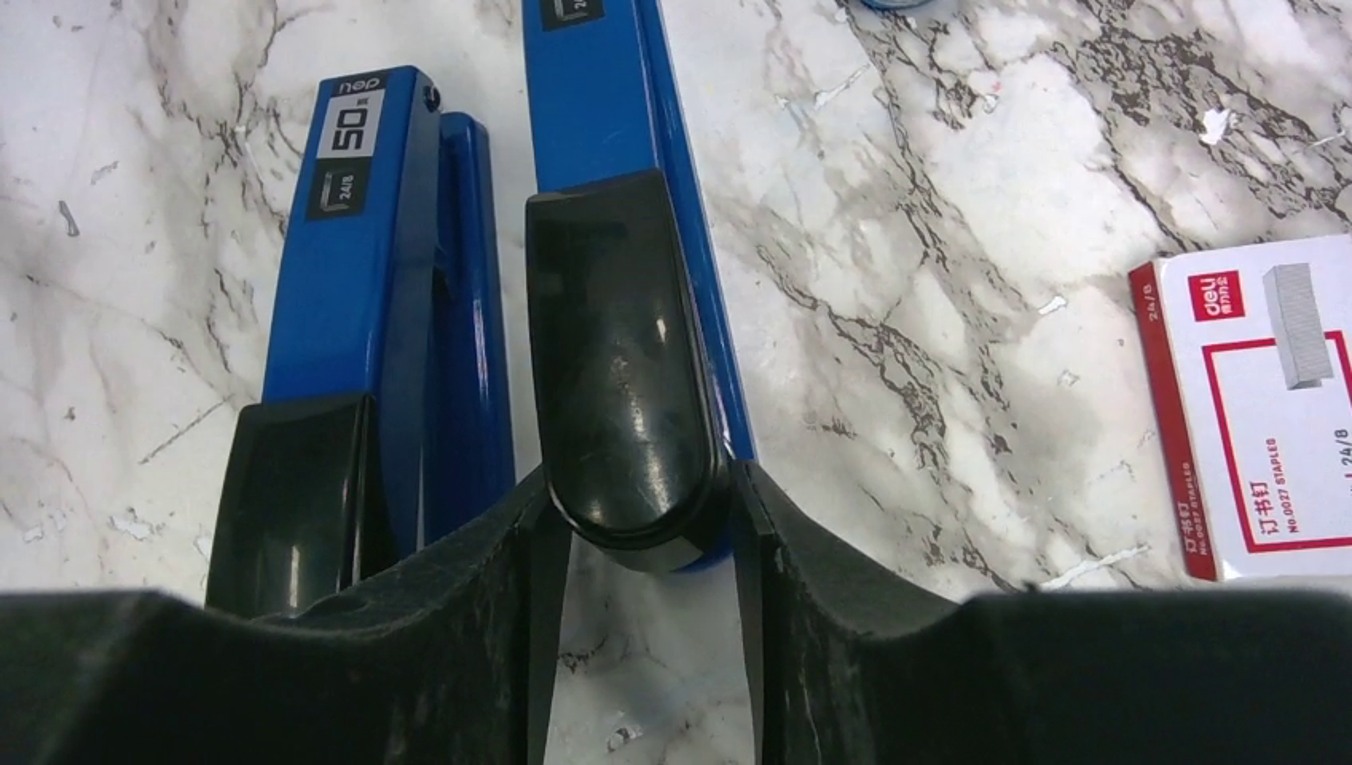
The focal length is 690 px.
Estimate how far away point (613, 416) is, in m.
0.105
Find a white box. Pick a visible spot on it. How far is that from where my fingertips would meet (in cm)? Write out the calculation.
Where the fingertips would meet: pixel (655, 475), depth ~ 14.9 cm
White box: pixel (1241, 306), depth ~ 14.3 cm
Forward = object depth - fingertip depth = 14.3 - 14.9 = -0.6 cm
Right of the fingertips ~ 12.3 cm
Down from the fingertips ~ -3.6 cm
Straight-line distance = sqrt(forward**2 + right**2 + down**2) = sqrt((-0.6)**2 + 12.3**2 + (-3.6)**2) = 12.8 cm
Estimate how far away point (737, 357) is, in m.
0.167
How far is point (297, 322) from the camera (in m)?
0.129
